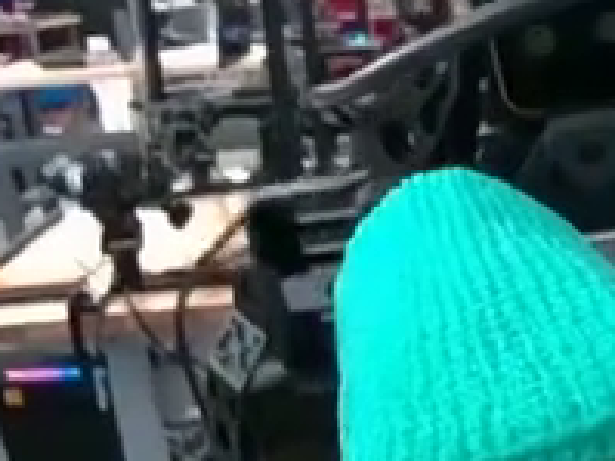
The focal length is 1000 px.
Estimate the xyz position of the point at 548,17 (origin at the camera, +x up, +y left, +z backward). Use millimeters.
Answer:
(52, -58, -241)

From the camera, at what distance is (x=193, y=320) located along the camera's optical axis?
204.0cm

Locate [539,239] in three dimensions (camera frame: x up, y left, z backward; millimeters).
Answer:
(-1, -29, -122)

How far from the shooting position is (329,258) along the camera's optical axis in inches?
10.52

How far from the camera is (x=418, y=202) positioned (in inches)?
5.78

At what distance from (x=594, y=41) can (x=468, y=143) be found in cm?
4.4

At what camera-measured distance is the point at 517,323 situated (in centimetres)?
9.9

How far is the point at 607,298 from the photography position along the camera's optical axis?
10.2 cm

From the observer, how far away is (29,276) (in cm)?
223.4

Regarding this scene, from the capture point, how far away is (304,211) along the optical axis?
26.9 centimetres

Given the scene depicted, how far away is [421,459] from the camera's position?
0.083 m

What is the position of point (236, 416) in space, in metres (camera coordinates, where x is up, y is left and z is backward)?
(-0.105, 0.038, -0.586)

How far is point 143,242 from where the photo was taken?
2189 mm
